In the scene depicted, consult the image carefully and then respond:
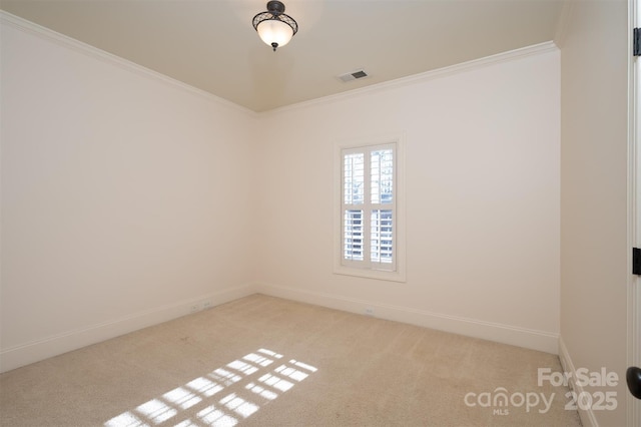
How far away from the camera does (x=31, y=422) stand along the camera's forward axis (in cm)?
185

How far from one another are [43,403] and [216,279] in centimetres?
226

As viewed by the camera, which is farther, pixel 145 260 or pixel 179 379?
pixel 145 260

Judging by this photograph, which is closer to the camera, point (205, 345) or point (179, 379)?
point (179, 379)

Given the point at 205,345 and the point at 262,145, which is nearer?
the point at 205,345

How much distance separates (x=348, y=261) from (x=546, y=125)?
8.27 ft

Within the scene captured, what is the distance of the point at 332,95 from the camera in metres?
4.07

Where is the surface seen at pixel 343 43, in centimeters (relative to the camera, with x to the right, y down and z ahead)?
(21, -158, 285)

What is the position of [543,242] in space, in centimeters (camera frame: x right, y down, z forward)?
(207, 26, 284)

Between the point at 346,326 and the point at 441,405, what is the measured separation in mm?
1495

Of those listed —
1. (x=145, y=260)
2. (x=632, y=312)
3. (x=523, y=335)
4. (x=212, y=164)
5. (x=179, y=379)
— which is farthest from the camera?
(x=212, y=164)

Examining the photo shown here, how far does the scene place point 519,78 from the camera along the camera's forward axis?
295 cm

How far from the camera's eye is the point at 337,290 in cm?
406

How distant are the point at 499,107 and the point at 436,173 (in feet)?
2.82

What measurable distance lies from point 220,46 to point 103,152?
5.17ft

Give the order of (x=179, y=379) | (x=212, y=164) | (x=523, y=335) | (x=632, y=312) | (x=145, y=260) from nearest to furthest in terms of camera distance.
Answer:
(x=632, y=312), (x=179, y=379), (x=523, y=335), (x=145, y=260), (x=212, y=164)

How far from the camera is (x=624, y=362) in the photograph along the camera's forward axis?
4.16 ft

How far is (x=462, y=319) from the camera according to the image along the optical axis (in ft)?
10.5

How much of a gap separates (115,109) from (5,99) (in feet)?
2.70

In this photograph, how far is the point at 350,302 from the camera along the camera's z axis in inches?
155

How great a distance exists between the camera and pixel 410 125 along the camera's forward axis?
11.6ft

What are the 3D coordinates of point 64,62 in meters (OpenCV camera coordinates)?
(-2.33, -1.37, 2.79)

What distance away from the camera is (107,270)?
10.1 ft
